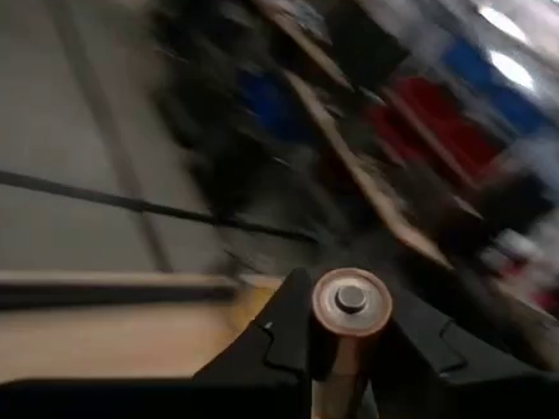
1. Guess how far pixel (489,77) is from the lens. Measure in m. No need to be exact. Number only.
3.35
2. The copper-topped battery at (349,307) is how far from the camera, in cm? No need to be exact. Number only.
8
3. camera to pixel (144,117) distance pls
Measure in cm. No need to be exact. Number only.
266
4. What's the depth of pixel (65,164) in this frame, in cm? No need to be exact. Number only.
184
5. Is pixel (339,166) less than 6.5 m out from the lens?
yes
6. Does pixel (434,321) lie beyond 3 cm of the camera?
yes
